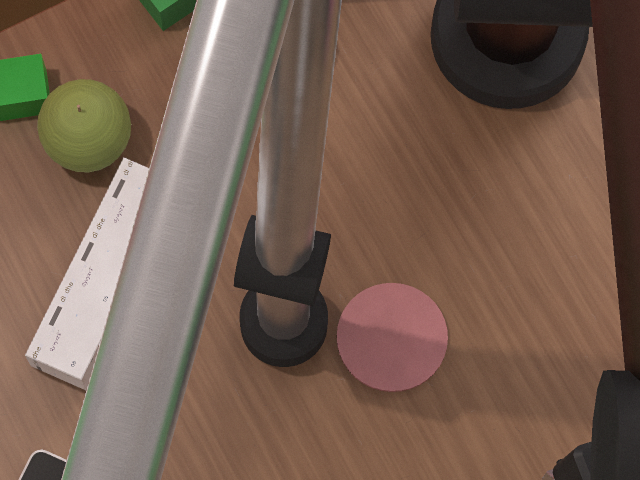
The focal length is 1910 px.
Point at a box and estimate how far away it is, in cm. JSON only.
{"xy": [89, 284], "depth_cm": 150.5}
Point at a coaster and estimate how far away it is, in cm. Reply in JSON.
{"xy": [392, 337], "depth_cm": 153.2}
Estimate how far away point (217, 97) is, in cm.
81.0
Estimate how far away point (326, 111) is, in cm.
115.0
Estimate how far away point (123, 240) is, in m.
1.515
